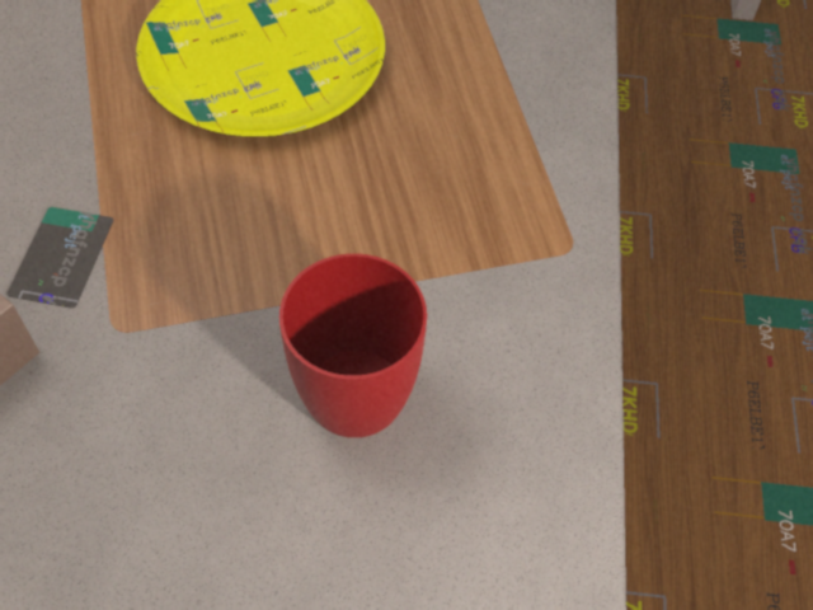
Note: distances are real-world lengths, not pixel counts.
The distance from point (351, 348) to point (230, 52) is 320 mm.
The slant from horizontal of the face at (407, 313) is 87 deg.
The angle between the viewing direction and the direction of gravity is 32 deg.
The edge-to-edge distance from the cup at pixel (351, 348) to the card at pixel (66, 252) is 181 mm.
